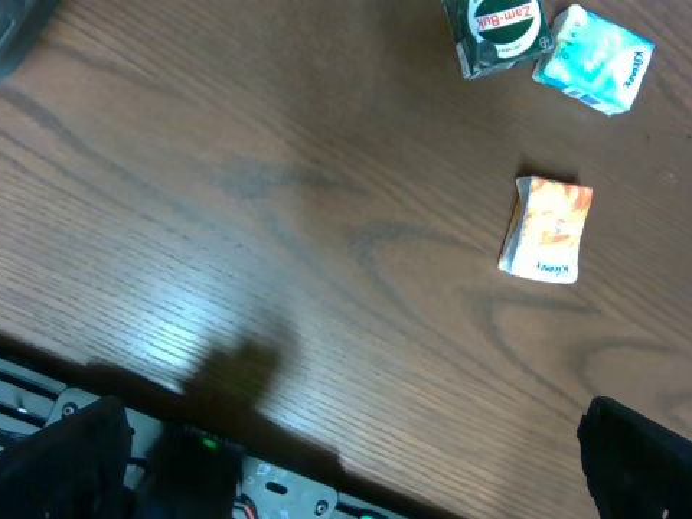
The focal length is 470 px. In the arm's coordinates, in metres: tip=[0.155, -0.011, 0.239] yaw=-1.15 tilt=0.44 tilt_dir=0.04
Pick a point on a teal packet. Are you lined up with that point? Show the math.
Teal packet: pixel (596, 65)
Going straight down, the gripper lands at: (290, 288)
Gap right in the picture ≈ 0.219 m
Gap up in the picture ≈ 0.165 m
Picture right, in the arm's axes = (cos(yaw), sin(yaw)) = (cos(-1.15), sin(-1.15)) = (0.408, -0.913)
Picture up, in the arm's axes = (-sin(yaw), cos(yaw)) = (0.913, 0.408)
Move = gap right * picture right + gap up * picture up = 0.219 * (0.408, -0.913) + 0.165 * (0.913, 0.408) = (0.240, -0.133) m
Goal = tip + move = (0.155, -0.011) + (0.240, -0.133) = (0.395, -0.144) m
Length of the move = sqrt(0.240^2 + (-0.133)^2) = 0.274 m
Lined up (within 0.02 m)? 0.274 >= 0.02, so no
